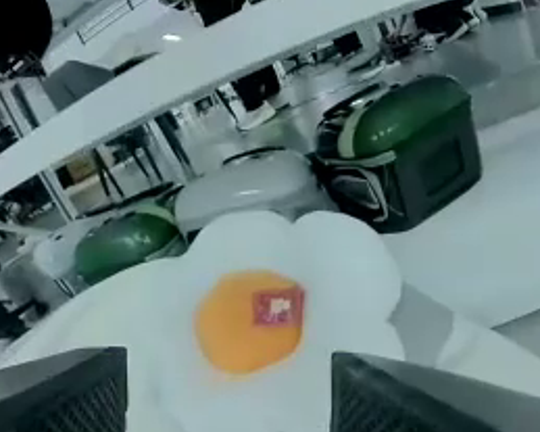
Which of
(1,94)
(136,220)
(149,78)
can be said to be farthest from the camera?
(1,94)

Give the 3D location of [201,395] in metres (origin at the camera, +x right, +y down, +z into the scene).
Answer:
(-0.069, 0.195, 0.313)

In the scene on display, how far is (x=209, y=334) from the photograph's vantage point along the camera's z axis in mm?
342

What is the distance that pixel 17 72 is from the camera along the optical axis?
0.298 meters

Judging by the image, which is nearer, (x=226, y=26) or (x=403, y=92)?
(x=226, y=26)

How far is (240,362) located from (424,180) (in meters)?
0.502

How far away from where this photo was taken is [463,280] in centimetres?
50.0

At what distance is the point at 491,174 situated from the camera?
0.693m

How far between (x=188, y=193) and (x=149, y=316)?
0.339m

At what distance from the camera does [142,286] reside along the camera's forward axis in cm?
43.2

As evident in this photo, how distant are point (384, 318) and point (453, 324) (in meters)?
0.100

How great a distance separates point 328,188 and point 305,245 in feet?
1.431

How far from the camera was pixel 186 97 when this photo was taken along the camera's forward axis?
0.329 m

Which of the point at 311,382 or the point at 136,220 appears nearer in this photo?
the point at 311,382

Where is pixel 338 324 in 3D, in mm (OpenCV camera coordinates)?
(65, 101, 291)

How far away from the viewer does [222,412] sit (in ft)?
0.971

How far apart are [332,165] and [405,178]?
0.584 feet

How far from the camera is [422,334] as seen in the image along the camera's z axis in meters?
0.316

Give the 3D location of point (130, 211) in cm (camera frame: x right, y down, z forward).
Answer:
(-32.4, -0.8, 68.9)

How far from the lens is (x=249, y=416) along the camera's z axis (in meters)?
0.283

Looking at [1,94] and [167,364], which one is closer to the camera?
[167,364]

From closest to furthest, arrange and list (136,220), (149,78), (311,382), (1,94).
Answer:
(311,382) < (149,78) < (136,220) < (1,94)

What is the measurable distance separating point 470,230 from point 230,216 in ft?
1.538
